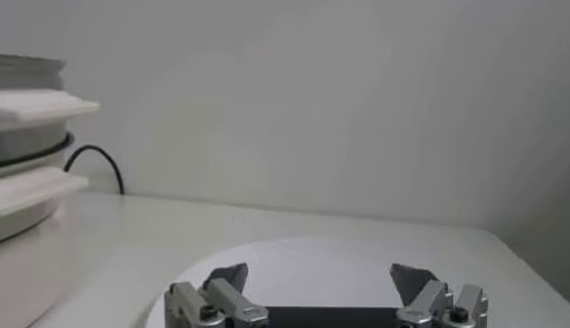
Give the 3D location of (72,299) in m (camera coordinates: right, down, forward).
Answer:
(-0.198, 0.126, 0.357)

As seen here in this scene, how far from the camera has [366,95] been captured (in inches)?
23.43

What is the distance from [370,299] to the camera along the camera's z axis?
0.38 metres

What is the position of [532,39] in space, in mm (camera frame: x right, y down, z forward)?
(366, -183, 555)

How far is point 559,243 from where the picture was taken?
2.044 feet

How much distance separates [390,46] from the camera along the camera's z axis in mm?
576

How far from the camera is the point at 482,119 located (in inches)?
23.12

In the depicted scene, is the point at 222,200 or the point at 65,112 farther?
the point at 222,200

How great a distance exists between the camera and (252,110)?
0.62 m

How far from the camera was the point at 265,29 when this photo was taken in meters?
0.59

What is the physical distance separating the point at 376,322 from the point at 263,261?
10.71 inches

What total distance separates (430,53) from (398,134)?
129mm

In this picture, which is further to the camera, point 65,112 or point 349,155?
point 349,155

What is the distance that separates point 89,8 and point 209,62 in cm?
20.1

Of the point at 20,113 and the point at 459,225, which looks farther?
the point at 459,225

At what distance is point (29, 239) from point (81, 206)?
1.016ft

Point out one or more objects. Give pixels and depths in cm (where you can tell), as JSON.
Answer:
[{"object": "plate", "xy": [310, 256], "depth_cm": 43.2}, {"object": "black cable", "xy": [111, 161]}]

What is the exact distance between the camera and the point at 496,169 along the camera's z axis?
0.60m
